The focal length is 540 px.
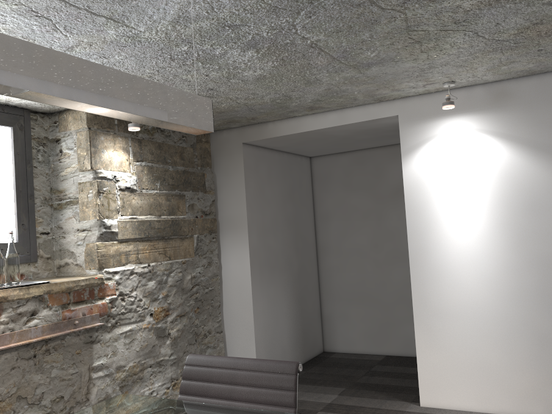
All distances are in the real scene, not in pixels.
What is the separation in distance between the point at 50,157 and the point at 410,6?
245 cm

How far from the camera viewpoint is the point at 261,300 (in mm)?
4513

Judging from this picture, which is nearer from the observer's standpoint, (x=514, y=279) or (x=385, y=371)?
(x=514, y=279)

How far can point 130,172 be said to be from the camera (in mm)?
3640

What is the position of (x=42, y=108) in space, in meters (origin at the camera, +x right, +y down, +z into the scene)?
(-1.48, -0.63, 3.40)

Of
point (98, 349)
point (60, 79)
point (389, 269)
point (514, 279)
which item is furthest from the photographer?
point (389, 269)

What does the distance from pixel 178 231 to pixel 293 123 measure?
122 centimetres

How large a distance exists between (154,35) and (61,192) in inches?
63.4

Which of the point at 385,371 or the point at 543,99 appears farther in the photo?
the point at 385,371

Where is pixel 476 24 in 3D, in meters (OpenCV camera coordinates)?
(0.90, -0.82, 2.46)

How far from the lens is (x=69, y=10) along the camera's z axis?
200 centimetres

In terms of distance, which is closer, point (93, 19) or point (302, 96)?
point (93, 19)

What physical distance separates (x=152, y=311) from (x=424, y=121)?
90.2 inches

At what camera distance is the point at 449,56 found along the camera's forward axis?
2923mm

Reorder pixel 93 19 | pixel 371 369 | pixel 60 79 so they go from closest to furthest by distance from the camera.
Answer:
pixel 60 79 → pixel 93 19 → pixel 371 369

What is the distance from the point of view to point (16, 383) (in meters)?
2.76

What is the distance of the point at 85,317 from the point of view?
316cm

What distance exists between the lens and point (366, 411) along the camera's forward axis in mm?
3712

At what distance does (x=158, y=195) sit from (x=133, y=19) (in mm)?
1888

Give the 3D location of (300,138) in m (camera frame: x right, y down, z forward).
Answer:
(0.20, -0.56, 4.47)

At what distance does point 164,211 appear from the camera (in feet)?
12.9

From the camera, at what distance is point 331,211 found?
18.2 ft

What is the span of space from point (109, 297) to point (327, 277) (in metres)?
2.70
